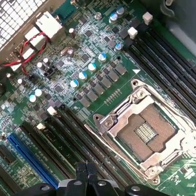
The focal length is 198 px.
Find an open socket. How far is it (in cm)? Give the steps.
Location: (150, 135)
Edges: (123, 158), (172, 106)
Apparent span = sqrt((172 - 123)^2 + (158 - 106)^2) = 71 px
Real span: about 7.6 cm
Depth = focal length * real span / apparent span = 198 * 7.6 / 71 = 21.2 cm
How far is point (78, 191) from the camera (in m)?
0.101
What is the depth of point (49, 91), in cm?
22.7
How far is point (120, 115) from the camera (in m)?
0.209
